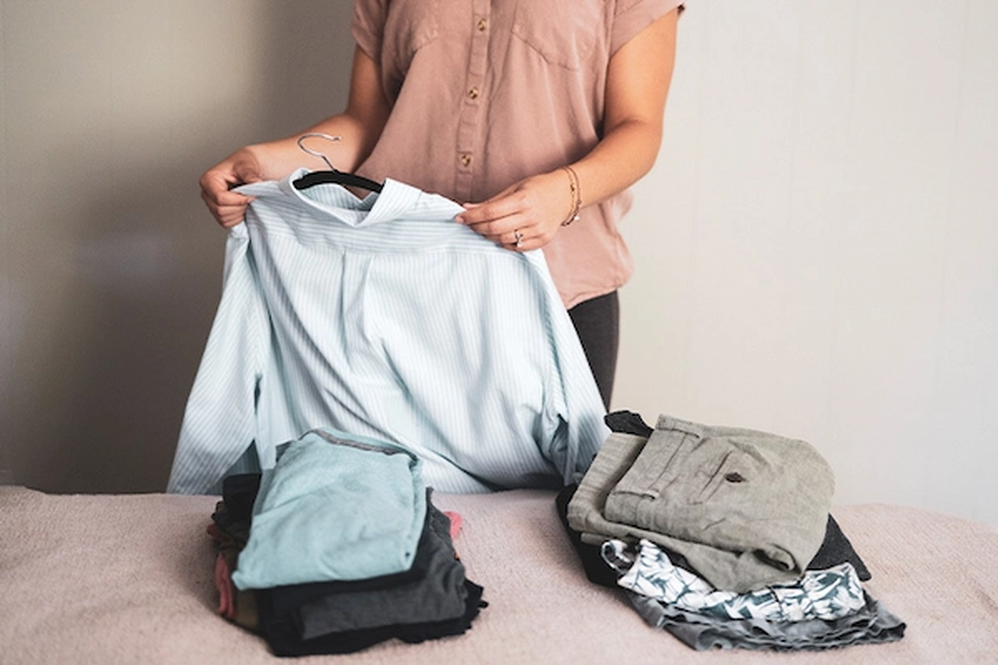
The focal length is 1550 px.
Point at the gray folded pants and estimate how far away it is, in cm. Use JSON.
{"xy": [711, 499], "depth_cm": 160.3}
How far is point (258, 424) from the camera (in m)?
1.948
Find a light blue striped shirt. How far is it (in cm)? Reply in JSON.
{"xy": [388, 346], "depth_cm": 187.2}
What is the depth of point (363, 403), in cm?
187.9
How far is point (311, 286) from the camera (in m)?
1.894
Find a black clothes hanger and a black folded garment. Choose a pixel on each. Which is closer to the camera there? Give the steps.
Black clothes hanger: pixel (331, 172), depth ≈ 186.1 cm
Black folded garment: pixel (365, 637), depth ≈ 146.3 cm
Depths: 146.3 < 186.1
Closer to the camera: black folded garment
